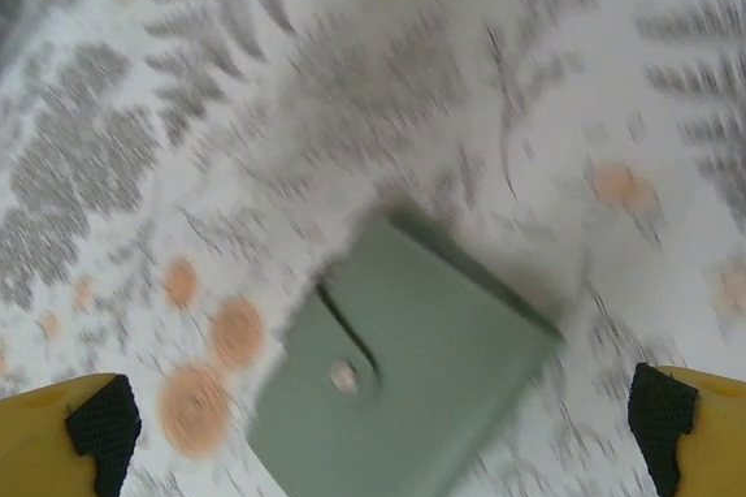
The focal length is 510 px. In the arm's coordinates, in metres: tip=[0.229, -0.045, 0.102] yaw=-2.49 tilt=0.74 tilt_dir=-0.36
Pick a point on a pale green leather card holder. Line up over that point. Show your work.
Pale green leather card holder: pixel (415, 353)
Going straight down, the gripper lands at: (483, 347)
Gap right in the picture ≈ -0.023 m
Gap up in the picture ≈ -0.002 m
Picture right, in the arm's axes = (cos(yaw), sin(yaw)) = (cos(-2.49), sin(-2.49)) = (-0.795, -0.606)
Picture up, in the arm's axes = (-sin(yaw), cos(yaw)) = (0.606, -0.795)
Move = gap right × picture right + gap up × picture up = -0.023 × (-0.795, -0.606) + (-0.002) × (0.606, -0.795) = (0.017, 0.016) m
Goal = tip + move = (0.229, -0.045) + (0.017, 0.016) = (0.246, -0.029) m
Distance to move = √(0.017² + 0.016²) = 0.023 m
Lined up to begin with (within 0.02 m)? 0.023 ≥ 0.02, so no
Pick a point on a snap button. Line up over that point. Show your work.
Snap button: pixel (342, 372)
Going straight down, the gripper lands at: (483, 347)
Gap right in the picture ≈ -0.051 m
Gap up in the picture ≈ -0.010 m
Picture right, in the arm's axes = (cos(yaw), sin(yaw)) = (cos(-2.49), sin(-2.49)) = (-0.795, -0.606)
Picture up, in the arm's axes = (-sin(yaw), cos(yaw)) = (0.606, -0.795)
Move = gap right × picture right + gap up × picture up = -0.051 × (-0.795, -0.606) + (-0.010) × (0.606, -0.795) = (0.034, 0.039) m
Goal = tip + move = (0.229, -0.045) + (0.034, 0.039) = (0.263, -0.006) m
Distance to move = √(0.034² + 0.039²) = 0.052 m
Lined up to begin with (within 0.02 m)? 0.052 ≥ 0.02, so no
